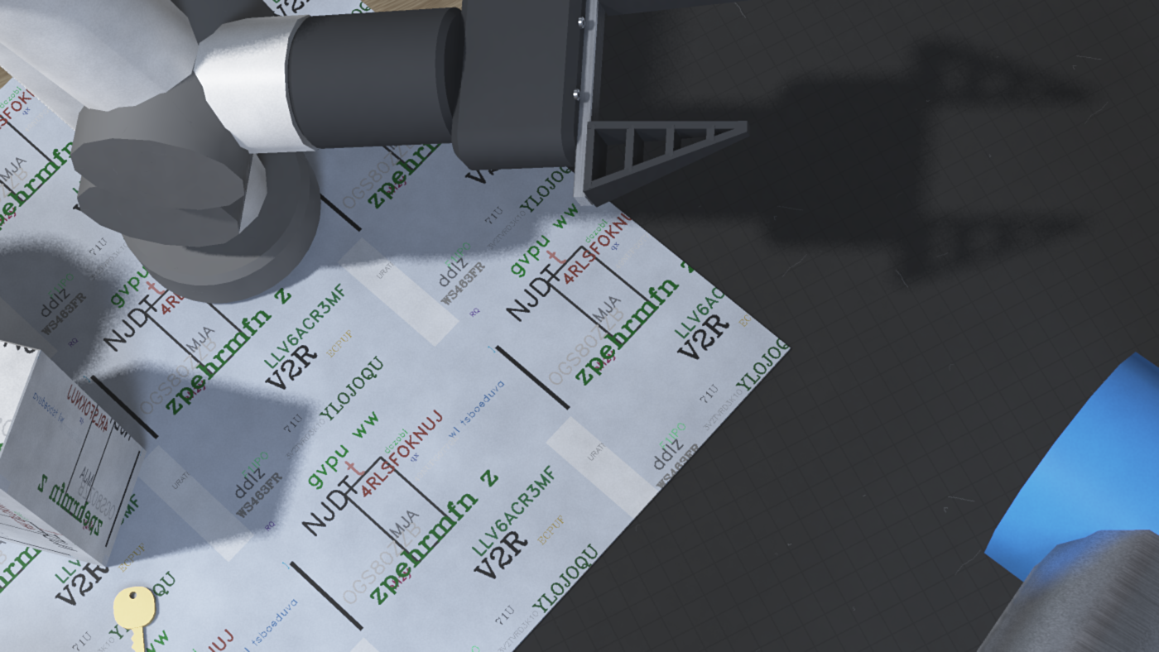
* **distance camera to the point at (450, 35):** 96.0 cm
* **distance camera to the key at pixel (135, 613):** 111.5 cm
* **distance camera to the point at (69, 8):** 91.6 cm
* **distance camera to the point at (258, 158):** 114.4 cm
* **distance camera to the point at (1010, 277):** 113.0 cm
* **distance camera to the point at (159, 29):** 96.0 cm
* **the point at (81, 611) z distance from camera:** 112.2 cm
